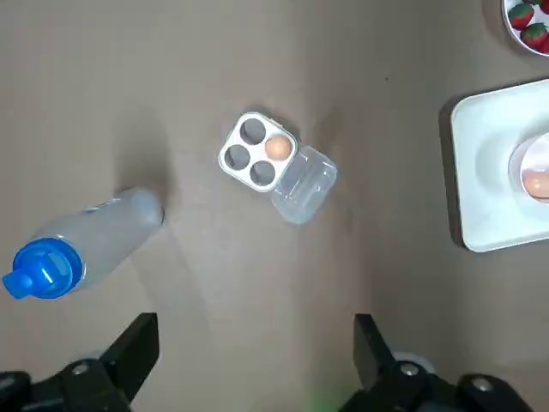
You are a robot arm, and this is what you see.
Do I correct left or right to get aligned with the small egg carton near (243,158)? Left.
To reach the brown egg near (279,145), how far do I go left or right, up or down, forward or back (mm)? Right: 7 mm, up: 103 mm, forward: 355 mm.
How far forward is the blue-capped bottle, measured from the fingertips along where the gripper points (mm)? Approx. 184 mm.
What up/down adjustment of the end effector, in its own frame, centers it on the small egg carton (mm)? Up: 86 mm.
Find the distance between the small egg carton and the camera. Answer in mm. Approx. 539 mm.
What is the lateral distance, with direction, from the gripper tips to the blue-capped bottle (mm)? Left: 204 mm.
